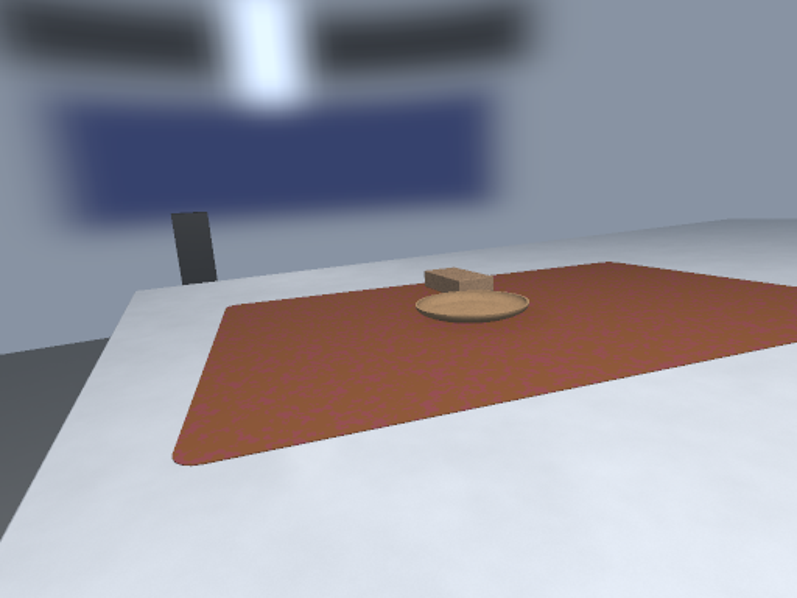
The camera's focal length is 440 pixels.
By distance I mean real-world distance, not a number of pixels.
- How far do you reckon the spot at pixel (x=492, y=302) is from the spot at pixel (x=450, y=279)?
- 86mm
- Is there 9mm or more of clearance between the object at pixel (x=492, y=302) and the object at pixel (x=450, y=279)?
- yes
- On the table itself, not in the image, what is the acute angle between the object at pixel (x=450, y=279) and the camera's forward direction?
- 20 deg
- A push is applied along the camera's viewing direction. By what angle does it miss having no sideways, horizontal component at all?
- 78 deg
